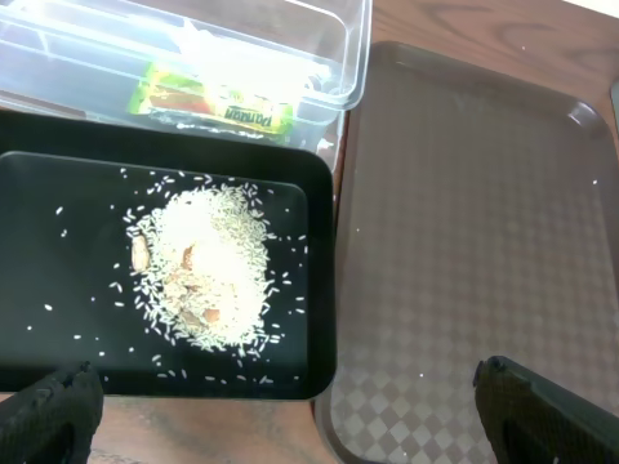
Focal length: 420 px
- larger camera distance the surface at (116, 374) or the surface at (328, 183): The surface at (328, 183)
- closer one (the surface at (451, 114), the wrapper at (218, 99)): The wrapper at (218, 99)
- measured depth of the surface at (117, 165): 329 millimetres
- the rice at (206, 273) range from camera: 310 millimetres
- the surface at (430, 349) depth from viewpoint: 341 millimetres
- the surface at (63, 179) z distance from camera: 314 millimetres
- camera depth of the surface at (388, 378): 324 millimetres
- 3D distance between the wrapper at (218, 99) and the rice at (206, 273): 128 millimetres
